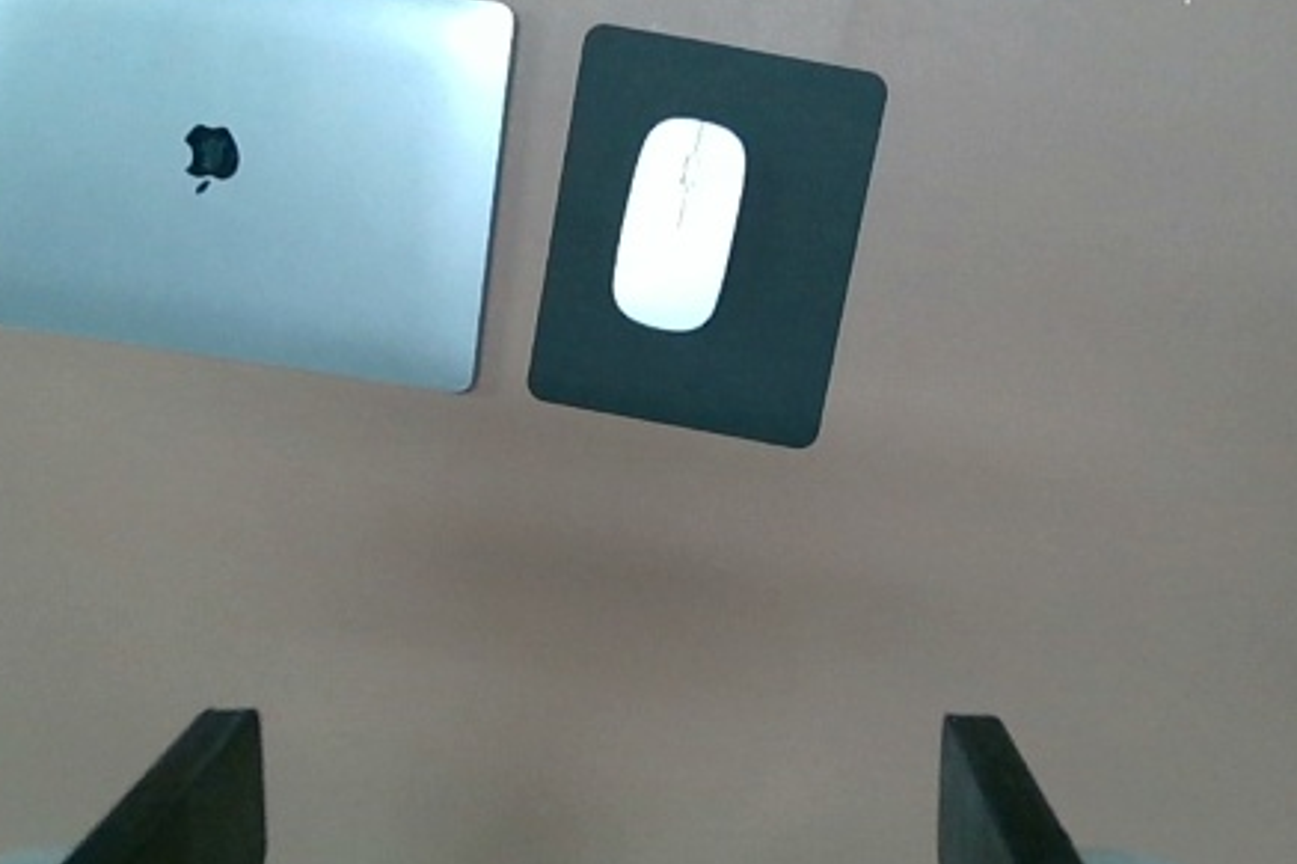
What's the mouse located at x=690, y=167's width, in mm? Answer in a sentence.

Side to side, the width of the mouse located at x=690, y=167 is about 59 millimetres.

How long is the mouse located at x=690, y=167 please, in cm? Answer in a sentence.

Along its longest axis, the mouse located at x=690, y=167 measures 11.3 centimetres.

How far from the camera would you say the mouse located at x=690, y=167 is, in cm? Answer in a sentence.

The mouse located at x=690, y=167 has a depth from the camera of 61.6 centimetres.

